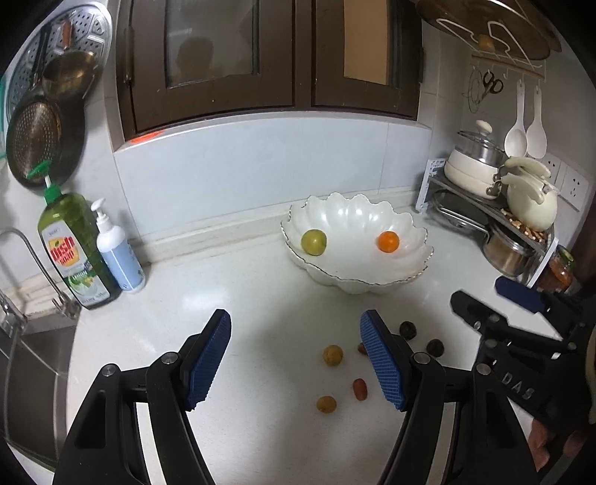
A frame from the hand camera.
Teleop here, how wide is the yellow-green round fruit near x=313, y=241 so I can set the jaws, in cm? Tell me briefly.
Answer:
roughly 4.7 centimetres
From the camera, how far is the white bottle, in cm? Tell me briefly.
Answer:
I'd estimate 29.4 centimetres.
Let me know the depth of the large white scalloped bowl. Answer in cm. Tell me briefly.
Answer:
It's roughly 42.5 centimetres from the lens.
